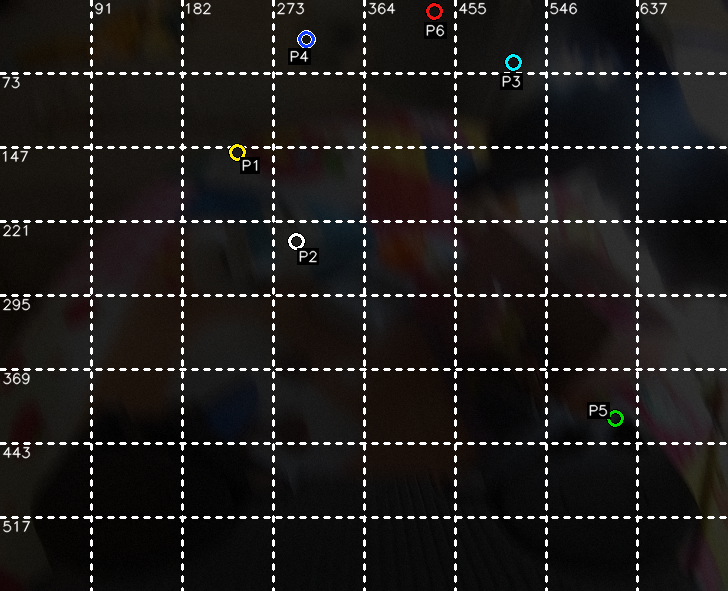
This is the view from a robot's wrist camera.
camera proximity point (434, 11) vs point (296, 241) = point (296, 241)
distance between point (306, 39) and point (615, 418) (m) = 1.33
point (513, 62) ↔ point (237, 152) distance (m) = 0.81
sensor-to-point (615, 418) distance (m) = 0.07
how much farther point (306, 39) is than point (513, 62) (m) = 0.24
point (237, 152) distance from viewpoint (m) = 0.38
